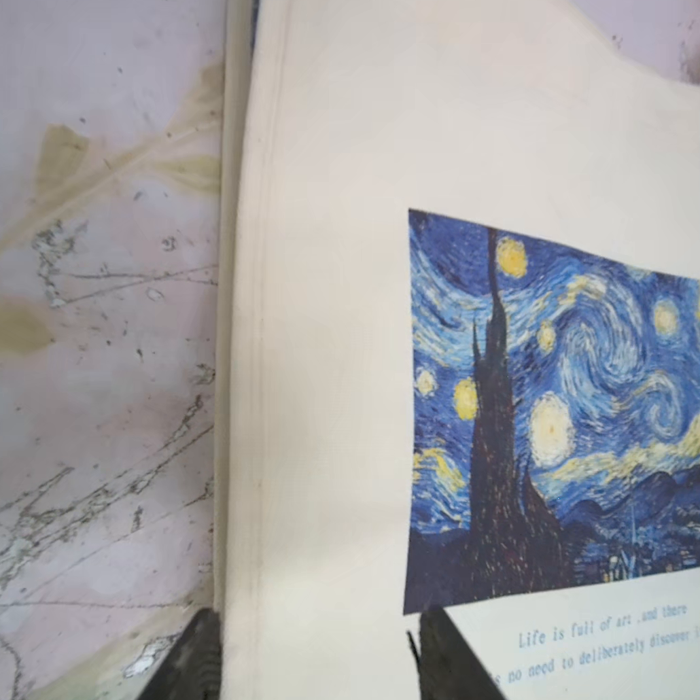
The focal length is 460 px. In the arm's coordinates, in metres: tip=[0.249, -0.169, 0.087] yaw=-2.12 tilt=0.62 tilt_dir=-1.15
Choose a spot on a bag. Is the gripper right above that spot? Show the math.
Bag: pixel (523, 156)
Going straight down, the gripper lands at: (254, 548)
Gap right in the image ≈ 0.123 m
Gap up in the image ≈ 0.144 m
Image right, in the arm's axes = (cos(yaw), sin(yaw)) = (cos(-2.12), sin(-2.12)) = (-0.522, -0.853)
Image up, in the arm's axes = (-sin(yaw), cos(yaw)) = (0.853, -0.522)
Move = gap right × image right + gap up × image up = 0.123 × (-0.522, -0.853) + 0.144 × (0.853, -0.522) = (0.059, -0.180) m
New position = tip + move = (0.249, -0.169) + (0.059, -0.180) = (0.308, -0.349) m
Distance to move = √(0.059² + (-0.180)²) = 0.189 m
Lined up (within 0.02 m)? 0.189 ≥ 0.02, so no
